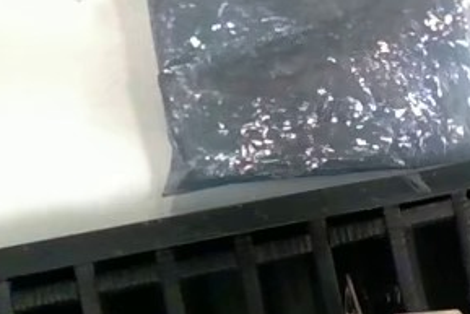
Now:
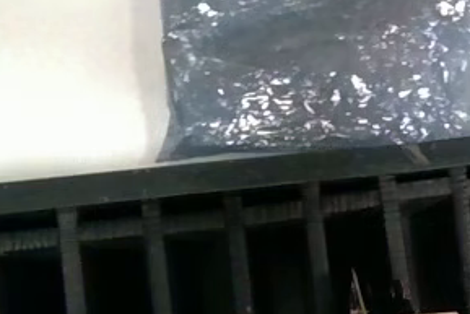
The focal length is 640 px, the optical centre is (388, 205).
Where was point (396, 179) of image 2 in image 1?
[399, 207]
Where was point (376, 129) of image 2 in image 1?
[375, 149]
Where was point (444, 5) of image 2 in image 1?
[433, 20]
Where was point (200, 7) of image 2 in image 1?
[193, 40]
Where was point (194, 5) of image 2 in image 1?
[187, 39]
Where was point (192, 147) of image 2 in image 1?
[197, 181]
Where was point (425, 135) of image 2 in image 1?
[423, 152]
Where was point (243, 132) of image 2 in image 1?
[245, 163]
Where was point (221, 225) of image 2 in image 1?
[234, 264]
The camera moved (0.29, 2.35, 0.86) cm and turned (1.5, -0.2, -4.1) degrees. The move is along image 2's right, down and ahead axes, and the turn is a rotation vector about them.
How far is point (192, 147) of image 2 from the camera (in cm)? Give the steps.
In image 1: (197, 181)
Lens distortion: small
With the camera's turn undone = (197, 181) rotated by (-1.5, 0.2, 4.1) degrees = (201, 184)
Disparity in y = 184 - 147 = 37 px
Pixels from centre = 184 - 205 = -21 px
Depth = (focal length * move down - pixels from centre * move ahead) / disparity = (640 * 2.35 - (-21) * 0.86) / 37 = (1504 - (-18.06)) / 37 = 1522.06 / 37 = 41.1 cm
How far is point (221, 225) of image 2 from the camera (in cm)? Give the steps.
In image 1: (234, 264)
Lens distortion: small
With the camera's turn undone = (234, 264) rotated by (-1.5, 0.2, 4.1) degrees = (232, 270)
Disparity in y = 270 - 225 = 45 px
Pixels from centre = 270 - 205 = 65 px
Depth = (focal length * move down - pixels from centre * move ahead) / disparity = (640 * 2.35 - 65 * 0.86) / 45 = (1504 - 55.9) / 45 = 1448.1 / 45 = 32.2 cm
